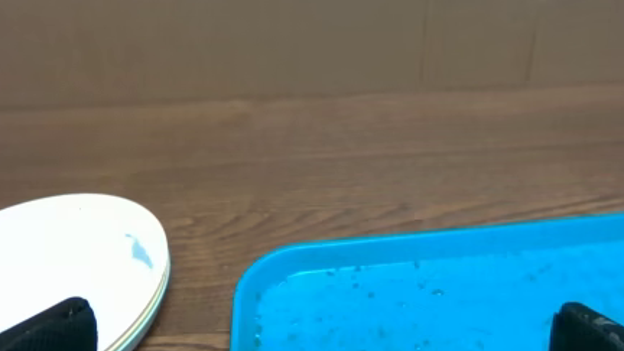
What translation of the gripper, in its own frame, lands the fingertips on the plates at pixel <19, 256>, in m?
Left: 0.22 m, down: 0.14 m, forward: 0.20 m.
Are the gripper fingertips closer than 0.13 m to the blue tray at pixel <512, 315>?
No.
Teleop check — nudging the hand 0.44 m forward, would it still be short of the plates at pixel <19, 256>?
No.
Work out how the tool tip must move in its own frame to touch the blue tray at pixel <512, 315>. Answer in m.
Right: 0.12 m, down: 0.15 m, forward: 0.15 m.
